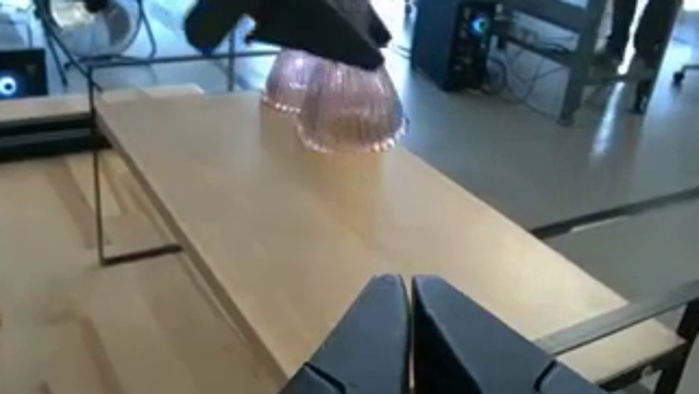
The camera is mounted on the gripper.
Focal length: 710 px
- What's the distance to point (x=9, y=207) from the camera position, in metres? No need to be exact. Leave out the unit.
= 0.7
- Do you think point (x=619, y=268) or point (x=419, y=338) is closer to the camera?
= point (x=419, y=338)
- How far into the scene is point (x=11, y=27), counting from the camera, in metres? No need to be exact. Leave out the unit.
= 2.5
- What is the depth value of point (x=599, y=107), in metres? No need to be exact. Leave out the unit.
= 3.8
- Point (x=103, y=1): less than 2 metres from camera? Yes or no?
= No
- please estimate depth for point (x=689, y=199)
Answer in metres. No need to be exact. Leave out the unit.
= 2.9
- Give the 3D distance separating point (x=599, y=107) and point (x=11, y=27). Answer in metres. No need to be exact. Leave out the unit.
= 2.8
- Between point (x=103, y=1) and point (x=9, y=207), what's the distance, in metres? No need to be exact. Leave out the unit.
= 3.1
